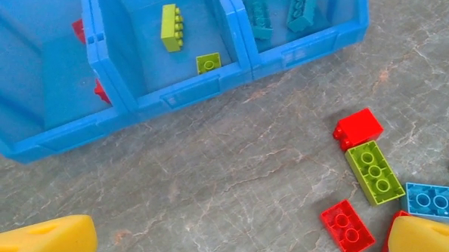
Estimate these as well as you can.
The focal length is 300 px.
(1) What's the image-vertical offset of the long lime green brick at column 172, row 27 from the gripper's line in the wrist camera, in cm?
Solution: 0.7 up
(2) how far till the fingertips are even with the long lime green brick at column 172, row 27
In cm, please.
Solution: 36.4
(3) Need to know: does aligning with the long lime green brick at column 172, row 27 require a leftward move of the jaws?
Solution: yep
